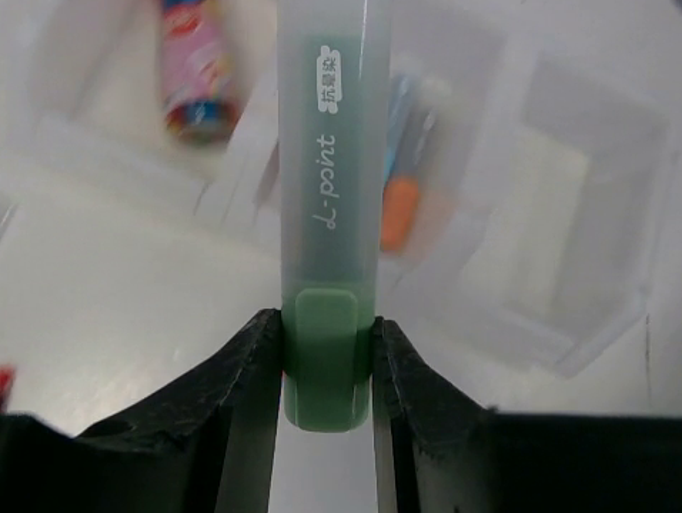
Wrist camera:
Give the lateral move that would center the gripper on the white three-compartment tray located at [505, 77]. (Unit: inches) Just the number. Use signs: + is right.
3.7
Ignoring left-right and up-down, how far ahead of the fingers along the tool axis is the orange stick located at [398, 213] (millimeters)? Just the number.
172
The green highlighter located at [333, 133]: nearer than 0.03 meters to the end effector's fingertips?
Nope.
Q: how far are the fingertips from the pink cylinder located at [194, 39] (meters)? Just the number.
0.234
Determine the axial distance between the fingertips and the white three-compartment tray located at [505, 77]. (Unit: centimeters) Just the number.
20.9
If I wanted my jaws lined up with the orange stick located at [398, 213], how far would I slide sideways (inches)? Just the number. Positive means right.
1.4
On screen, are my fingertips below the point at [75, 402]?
Nope.
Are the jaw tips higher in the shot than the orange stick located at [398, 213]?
Nope.
